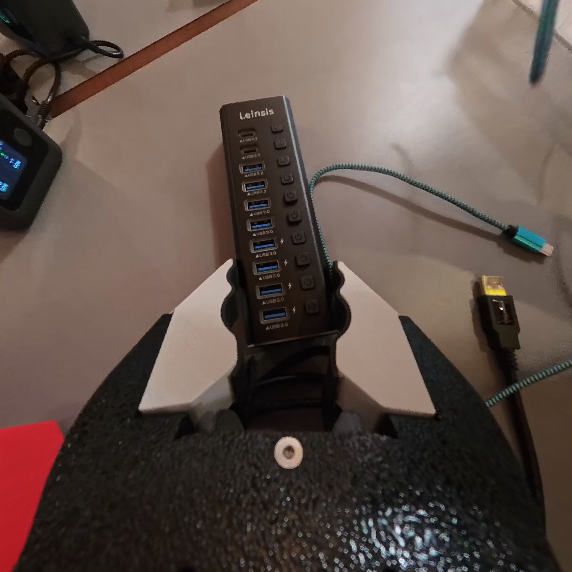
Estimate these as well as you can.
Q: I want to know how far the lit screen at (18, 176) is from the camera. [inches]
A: 6.2 inches.
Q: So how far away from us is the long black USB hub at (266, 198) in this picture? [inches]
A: 5.7 inches.
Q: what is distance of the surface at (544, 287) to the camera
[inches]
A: 5.9 inches.
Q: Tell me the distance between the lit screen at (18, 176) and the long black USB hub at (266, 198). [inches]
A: 6.6 inches.
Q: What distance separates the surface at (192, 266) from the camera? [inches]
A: 6.3 inches.
